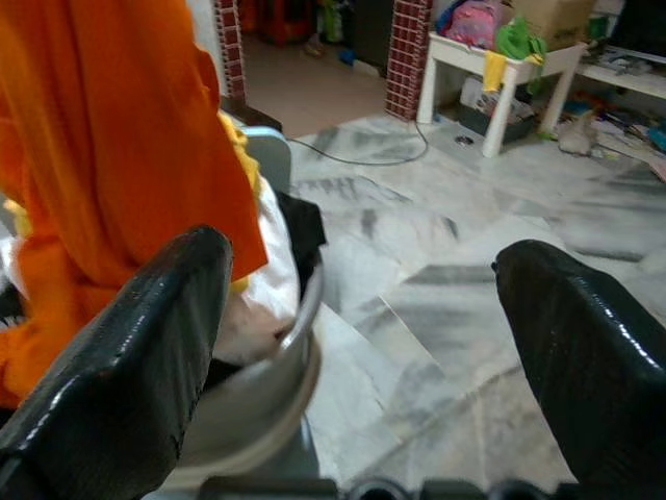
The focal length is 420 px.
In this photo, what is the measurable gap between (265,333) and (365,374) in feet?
2.22

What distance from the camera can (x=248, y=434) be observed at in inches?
16.31

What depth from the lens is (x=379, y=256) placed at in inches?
51.03

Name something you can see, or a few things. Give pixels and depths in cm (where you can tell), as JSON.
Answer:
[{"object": "basket", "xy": [264, 365], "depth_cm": 36.0}, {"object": "orange garment", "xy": [116, 134]}]

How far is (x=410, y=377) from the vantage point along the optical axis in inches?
39.05

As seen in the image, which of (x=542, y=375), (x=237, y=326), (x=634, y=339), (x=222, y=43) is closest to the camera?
(x=634, y=339)

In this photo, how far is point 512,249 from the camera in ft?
0.31

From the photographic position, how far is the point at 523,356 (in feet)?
0.30

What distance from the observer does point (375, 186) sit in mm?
1576

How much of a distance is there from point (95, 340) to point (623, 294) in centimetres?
8.4

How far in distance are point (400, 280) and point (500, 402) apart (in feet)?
1.38

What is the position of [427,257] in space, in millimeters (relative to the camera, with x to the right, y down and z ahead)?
(291, 27, 1294)

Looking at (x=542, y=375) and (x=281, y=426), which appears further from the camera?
(x=281, y=426)

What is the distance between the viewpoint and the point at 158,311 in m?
0.06

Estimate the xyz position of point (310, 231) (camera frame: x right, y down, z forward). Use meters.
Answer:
(-0.025, -0.019, 0.452)

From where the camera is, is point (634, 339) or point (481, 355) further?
point (481, 355)

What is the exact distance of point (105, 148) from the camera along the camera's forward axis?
9.06 inches

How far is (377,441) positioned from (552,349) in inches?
35.34
